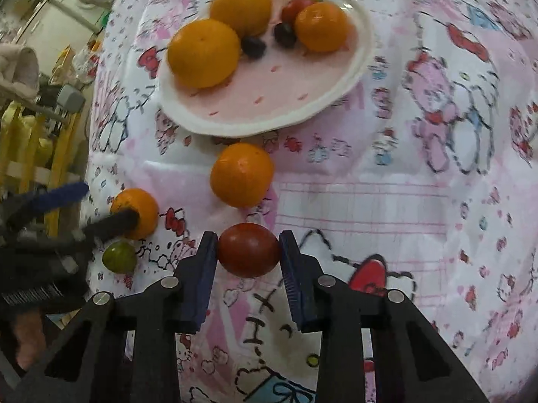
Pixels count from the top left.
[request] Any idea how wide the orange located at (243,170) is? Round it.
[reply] 4 cm.
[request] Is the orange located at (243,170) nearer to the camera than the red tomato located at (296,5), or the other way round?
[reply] The orange.
